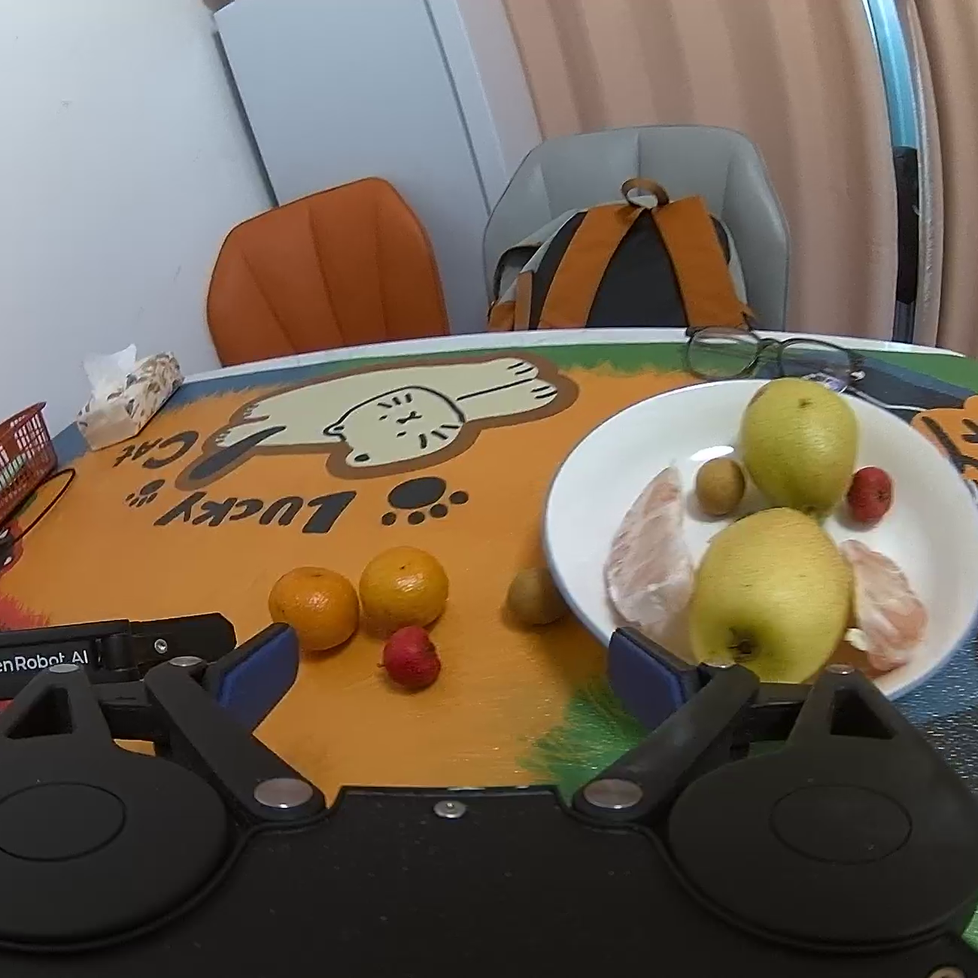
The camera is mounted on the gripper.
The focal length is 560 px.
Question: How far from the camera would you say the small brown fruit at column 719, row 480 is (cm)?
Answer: The distance from the camera to the small brown fruit at column 719, row 480 is 24.5 cm.

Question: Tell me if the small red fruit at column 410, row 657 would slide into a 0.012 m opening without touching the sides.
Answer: no

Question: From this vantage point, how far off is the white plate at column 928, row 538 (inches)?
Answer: From where the picture was taken, the white plate at column 928, row 538 is about 7.2 in away.

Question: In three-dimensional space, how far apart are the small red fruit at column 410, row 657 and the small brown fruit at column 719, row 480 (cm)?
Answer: The distance of the small red fruit at column 410, row 657 from the small brown fruit at column 719, row 480 is about 16.3 cm.

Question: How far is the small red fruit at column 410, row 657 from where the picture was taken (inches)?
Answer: Relative to the camera, the small red fruit at column 410, row 657 sits at a depth of 8.8 in.

